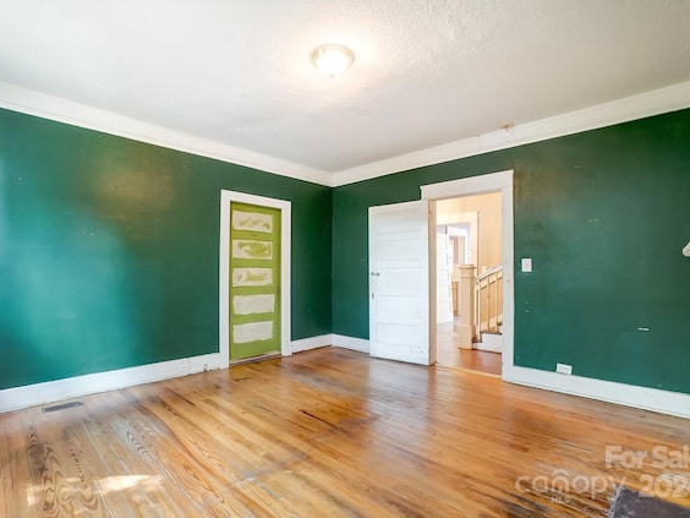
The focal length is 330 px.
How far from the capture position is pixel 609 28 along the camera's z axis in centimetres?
215

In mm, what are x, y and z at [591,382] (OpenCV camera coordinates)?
(2322, 1165, 3185)

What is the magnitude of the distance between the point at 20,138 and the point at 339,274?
3955 mm

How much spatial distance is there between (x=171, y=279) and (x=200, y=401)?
1425 millimetres

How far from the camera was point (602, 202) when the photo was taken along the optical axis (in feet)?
10.5

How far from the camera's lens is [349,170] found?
528cm

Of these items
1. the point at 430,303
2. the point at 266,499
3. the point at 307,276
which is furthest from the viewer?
the point at 307,276

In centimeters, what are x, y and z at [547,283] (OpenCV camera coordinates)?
(209, 25, 348)

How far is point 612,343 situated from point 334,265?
11.8 ft

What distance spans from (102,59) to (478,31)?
105 inches

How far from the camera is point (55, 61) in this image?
8.11 feet

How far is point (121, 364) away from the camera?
337 cm

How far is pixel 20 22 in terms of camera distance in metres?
2.06

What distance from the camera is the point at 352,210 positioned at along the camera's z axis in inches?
207

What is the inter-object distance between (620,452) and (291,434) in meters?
2.21

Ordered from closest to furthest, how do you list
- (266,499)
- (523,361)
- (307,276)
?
1. (266,499)
2. (523,361)
3. (307,276)

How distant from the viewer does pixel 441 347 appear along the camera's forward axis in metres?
5.46

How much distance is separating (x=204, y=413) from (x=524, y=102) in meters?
3.96

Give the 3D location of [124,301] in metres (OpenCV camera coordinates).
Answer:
(-2.28, 0.44, 3.40)

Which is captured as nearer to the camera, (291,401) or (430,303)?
(291,401)

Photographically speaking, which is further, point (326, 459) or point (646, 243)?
point (646, 243)

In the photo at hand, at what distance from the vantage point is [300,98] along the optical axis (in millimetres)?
3008

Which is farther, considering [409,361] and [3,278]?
[409,361]
